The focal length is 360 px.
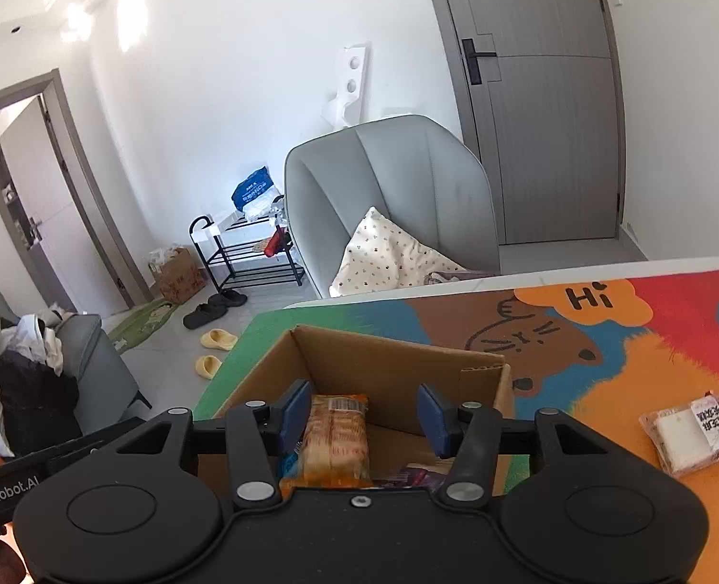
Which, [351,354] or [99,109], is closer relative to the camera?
[351,354]

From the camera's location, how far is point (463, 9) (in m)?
1.19

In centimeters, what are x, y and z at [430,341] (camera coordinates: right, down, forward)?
(7.3, 5.0, 35.6)

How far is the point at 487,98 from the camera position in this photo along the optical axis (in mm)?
1420

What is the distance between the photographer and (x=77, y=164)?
1783 millimetres

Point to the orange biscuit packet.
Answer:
(334,437)

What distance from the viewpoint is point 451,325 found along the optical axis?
36.7 centimetres

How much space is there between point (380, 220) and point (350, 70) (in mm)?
1122

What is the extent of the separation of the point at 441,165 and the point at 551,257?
1.20 metres

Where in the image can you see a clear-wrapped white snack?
(687, 430)

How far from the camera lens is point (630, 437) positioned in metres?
0.20

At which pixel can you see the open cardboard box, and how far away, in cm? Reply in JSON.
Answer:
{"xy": [400, 358], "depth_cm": 21.5}

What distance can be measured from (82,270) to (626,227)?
3.80 metres

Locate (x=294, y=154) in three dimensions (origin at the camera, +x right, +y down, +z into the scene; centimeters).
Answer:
(-14.0, -29.9, 72.7)

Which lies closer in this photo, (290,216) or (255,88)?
(290,216)

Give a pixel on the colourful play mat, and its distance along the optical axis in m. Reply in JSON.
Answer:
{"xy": [637, 350], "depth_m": 0.260}

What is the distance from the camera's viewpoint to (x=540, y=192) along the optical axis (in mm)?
1620

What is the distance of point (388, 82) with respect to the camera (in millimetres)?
1486

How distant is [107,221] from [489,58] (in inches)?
101.43

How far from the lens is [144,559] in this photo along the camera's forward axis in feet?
0.11

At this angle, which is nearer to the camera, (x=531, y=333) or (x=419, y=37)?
(x=531, y=333)
